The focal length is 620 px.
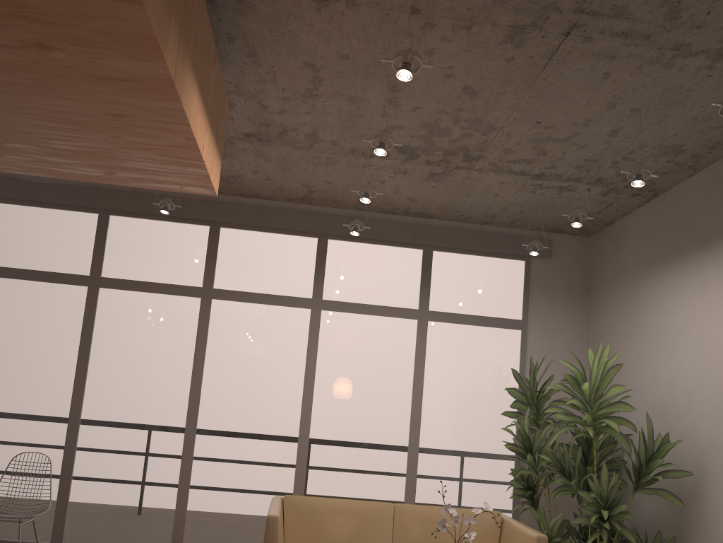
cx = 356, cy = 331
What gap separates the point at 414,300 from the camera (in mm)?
5959

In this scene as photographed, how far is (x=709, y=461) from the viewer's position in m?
4.10

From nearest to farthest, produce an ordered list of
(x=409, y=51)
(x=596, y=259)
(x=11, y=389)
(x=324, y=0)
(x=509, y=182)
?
(x=409, y=51) → (x=324, y=0) → (x=509, y=182) → (x=11, y=389) → (x=596, y=259)

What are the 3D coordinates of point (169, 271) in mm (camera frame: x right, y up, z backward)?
(-1735, 565, -5778)

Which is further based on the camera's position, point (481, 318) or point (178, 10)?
point (481, 318)

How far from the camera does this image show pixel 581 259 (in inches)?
243

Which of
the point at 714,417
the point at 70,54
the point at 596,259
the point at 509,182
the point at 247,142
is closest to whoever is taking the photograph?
the point at 70,54

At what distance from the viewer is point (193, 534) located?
217 inches

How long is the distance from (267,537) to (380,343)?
8.21 feet

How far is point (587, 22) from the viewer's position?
118 inches

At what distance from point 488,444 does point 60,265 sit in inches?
168

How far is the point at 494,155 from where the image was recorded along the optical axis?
4.55 meters

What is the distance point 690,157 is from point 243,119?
3.09 metres

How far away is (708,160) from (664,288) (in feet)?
3.25

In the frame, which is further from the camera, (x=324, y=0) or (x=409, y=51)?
(x=324, y=0)

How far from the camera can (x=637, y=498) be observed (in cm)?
491

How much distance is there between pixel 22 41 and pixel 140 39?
0.44m

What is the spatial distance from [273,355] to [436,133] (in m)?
2.53

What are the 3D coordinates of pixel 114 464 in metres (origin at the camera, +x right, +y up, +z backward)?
(-2.15, -1.17, -5.52)

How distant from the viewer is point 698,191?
451 cm

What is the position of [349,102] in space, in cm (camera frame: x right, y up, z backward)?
(-4, 146, -396)

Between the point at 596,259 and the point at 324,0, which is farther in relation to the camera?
the point at 596,259

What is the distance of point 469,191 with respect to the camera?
529 centimetres
